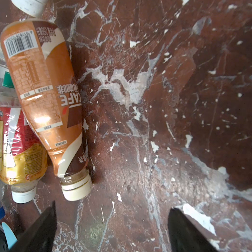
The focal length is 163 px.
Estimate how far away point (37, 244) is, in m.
0.070
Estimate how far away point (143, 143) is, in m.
0.150
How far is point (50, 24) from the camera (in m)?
0.146
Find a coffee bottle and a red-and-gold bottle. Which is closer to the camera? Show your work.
Coffee bottle: at (45, 97), depth: about 14.2 cm
Red-and-gold bottle: at (17, 142), depth: about 18.2 cm
Compare the depths: 14.2 < 18.2
Closer: coffee bottle
